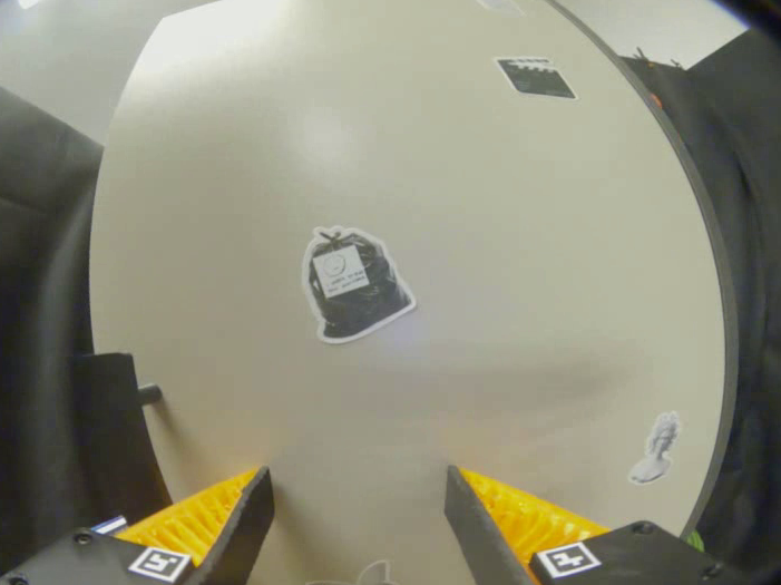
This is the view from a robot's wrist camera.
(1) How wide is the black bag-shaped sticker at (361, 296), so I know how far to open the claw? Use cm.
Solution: Roughly 4 cm
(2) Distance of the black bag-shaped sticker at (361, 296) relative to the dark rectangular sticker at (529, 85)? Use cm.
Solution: Roughly 17 cm
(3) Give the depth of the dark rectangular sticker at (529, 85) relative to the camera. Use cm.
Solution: Roughly 15 cm
